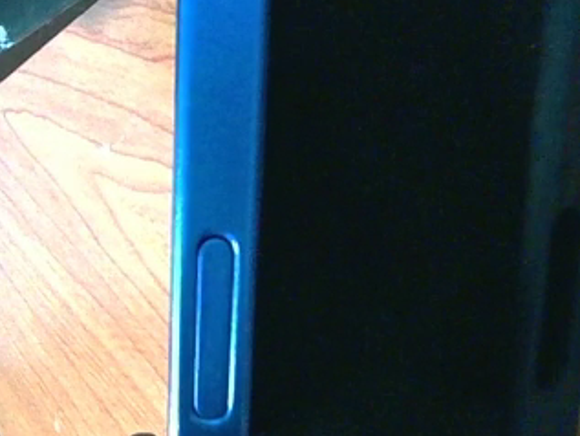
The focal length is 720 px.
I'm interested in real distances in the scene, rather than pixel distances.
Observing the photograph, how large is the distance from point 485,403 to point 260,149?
0.043m

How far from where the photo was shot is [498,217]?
0.272 feet

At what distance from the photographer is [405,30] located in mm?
88

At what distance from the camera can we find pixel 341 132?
0.096 meters

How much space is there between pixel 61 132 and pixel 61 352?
0.219 ft

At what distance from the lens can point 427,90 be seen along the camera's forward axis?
87 millimetres

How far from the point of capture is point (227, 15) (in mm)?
64

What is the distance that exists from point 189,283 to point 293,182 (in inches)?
1.54

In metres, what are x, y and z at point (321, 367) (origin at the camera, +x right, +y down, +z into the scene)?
(0.004, 0.021, 0.104)

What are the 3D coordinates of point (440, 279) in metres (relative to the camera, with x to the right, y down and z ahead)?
(0.018, 0.007, 0.089)

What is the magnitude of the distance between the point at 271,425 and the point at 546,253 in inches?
2.05

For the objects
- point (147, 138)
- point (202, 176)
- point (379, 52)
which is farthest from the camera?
point (147, 138)

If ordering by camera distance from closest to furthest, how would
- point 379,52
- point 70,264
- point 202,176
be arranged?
1. point 202,176
2. point 379,52
3. point 70,264

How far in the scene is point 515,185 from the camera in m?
0.081

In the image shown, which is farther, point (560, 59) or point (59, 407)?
point (59, 407)

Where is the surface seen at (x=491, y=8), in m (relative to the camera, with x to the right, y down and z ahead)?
(0.022, -0.023, 0.081)

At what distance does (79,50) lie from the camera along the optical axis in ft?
0.602

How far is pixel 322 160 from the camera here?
0.099m

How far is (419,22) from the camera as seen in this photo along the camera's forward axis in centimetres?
8.7

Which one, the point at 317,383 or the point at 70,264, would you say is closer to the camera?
the point at 317,383

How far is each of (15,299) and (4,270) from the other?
1.2 cm

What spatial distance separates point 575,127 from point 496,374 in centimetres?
2.9

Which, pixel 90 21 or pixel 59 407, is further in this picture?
pixel 59 407
